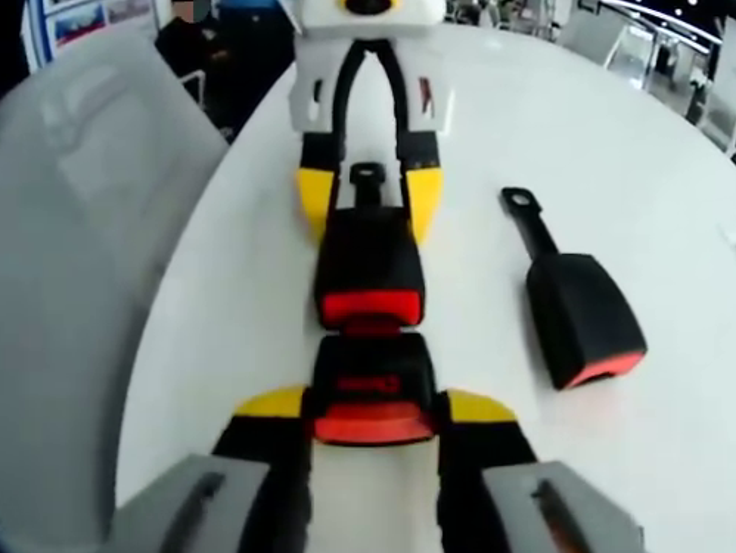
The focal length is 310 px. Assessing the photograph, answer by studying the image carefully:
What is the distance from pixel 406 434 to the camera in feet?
0.34

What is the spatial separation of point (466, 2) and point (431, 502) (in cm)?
633.3

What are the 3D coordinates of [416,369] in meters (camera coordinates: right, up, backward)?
(0.019, -0.036, -0.116)

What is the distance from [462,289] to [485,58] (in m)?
0.71

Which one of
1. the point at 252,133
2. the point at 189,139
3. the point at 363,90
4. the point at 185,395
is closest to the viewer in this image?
the point at 185,395

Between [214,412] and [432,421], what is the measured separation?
10.1 cm

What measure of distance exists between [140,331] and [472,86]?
522 millimetres

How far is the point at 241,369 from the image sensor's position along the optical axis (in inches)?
5.64

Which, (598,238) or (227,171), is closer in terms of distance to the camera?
(598,238)

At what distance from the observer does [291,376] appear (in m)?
0.14

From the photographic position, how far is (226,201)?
233 millimetres

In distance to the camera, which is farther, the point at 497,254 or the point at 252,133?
the point at 252,133

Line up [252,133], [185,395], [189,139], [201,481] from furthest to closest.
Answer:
[252,133] → [189,139] → [185,395] → [201,481]

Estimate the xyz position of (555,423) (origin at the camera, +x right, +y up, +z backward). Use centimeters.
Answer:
(8.7, -7.1, -11.5)

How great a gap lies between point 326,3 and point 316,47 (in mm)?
33

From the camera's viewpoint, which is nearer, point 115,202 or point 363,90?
point 115,202

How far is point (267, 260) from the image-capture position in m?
0.19

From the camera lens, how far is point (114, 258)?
0.541 feet

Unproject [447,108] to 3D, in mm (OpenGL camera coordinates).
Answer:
(46, 95, -155)

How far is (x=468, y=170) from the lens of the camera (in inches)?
9.57

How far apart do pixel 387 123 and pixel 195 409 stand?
1.027ft

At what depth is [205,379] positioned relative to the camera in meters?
0.14

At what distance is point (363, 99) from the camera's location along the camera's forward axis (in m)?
0.36
